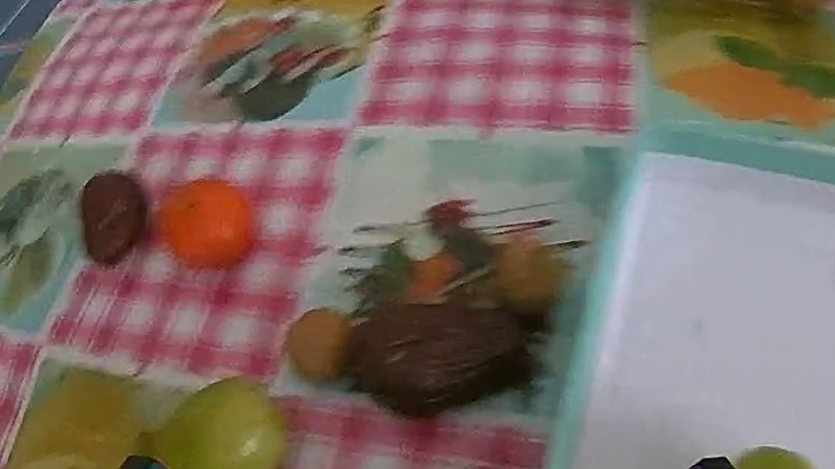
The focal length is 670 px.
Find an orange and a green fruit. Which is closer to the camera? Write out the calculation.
Orange: at (204, 217), depth ≈ 25.3 cm
Green fruit: at (222, 444), depth ≈ 19.9 cm
Depths: 19.9 < 25.3
Answer: green fruit
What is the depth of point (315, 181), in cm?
28.6
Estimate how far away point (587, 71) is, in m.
0.281
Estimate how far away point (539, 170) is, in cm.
26.3
